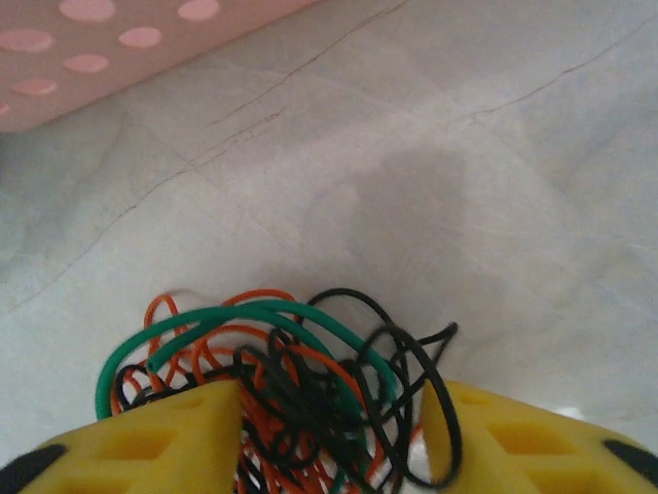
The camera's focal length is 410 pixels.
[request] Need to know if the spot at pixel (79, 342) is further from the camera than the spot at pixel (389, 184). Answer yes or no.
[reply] yes
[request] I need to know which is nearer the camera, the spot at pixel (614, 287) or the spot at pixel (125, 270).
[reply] From the camera's viewpoint, the closer of the spot at pixel (614, 287) and the spot at pixel (125, 270) is the spot at pixel (614, 287).
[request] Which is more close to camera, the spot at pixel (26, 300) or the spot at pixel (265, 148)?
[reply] Of the spot at pixel (26, 300) and the spot at pixel (265, 148), the lower depth value goes to the spot at pixel (265, 148).
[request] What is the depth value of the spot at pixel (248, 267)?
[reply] From the viewpoint of this photo, the spot at pixel (248, 267) is 11.5 centimeters away.
